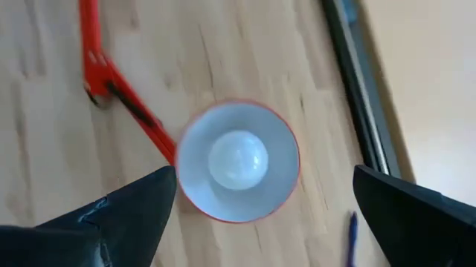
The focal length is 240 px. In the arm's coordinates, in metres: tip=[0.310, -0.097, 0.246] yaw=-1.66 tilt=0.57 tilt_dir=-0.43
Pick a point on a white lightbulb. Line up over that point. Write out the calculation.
White lightbulb: at (238, 159)
Going straight down, the gripper lands at: (225, 175)
Offset right in the picture ≈ 0.011 m
Offset up in the picture ≈ 0.014 m
Picture right, in the arm's axes = (cos(yaw), sin(yaw)) = (cos(-1.66), sin(-1.66)) = (-0.089, -0.996)
Picture up, in the arm's axes = (-sin(yaw), cos(yaw)) = (0.996, -0.089)
Move = offset right × picture right + offset up × picture up = 0.011 × (-0.089, -0.996) + 0.014 × (0.996, -0.089) = (0.013, -0.012) m
Target = tip + move = (0.310, -0.097) + (0.013, -0.012) = (0.323, -0.109) m
Distance to move = √(0.013² + (-0.012)²) = 0.018 m
Lined up before moving (within 0.02 m)? 0.018 < 0.02, so yes
